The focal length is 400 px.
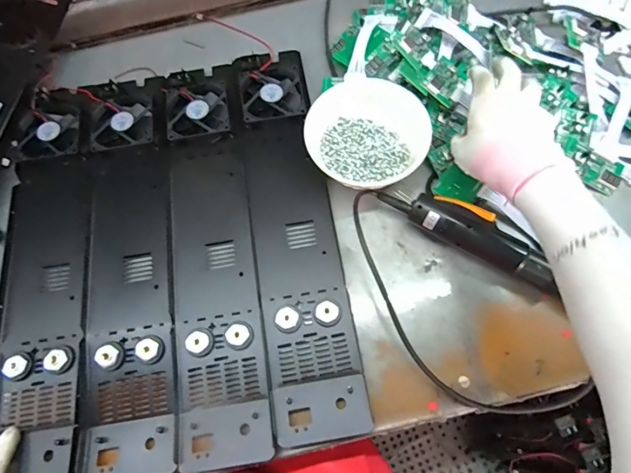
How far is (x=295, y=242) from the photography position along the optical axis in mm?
472

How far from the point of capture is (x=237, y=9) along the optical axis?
61.6 cm

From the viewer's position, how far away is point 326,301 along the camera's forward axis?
433 mm

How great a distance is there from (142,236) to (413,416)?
36.7 centimetres

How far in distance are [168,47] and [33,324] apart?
0.42m

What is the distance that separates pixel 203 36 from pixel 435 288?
49.5 centimetres

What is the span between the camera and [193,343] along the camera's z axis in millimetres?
424

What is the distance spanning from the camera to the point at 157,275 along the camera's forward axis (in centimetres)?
46.2

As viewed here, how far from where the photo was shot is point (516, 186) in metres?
0.34

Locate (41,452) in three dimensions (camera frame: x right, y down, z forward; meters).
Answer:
(-0.278, 0.219, 0.403)

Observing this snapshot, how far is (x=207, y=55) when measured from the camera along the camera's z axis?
58.2 cm

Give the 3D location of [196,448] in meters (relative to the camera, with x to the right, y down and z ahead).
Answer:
(-0.118, 0.211, 0.393)

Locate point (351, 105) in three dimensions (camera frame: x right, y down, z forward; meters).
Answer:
(0.046, -0.169, 0.511)

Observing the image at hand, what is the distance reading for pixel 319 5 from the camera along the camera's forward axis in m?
0.61

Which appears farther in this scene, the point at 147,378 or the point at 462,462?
the point at 462,462

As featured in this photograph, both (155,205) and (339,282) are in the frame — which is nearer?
(339,282)

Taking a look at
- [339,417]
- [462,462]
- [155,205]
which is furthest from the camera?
[462,462]

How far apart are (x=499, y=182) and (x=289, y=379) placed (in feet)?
0.92

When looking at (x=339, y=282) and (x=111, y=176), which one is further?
(x=111, y=176)

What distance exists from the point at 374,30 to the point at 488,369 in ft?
1.47

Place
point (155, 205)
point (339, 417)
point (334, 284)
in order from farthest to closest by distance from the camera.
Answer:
1. point (155, 205)
2. point (334, 284)
3. point (339, 417)

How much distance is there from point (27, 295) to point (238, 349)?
261mm

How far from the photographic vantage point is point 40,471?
0.40 m
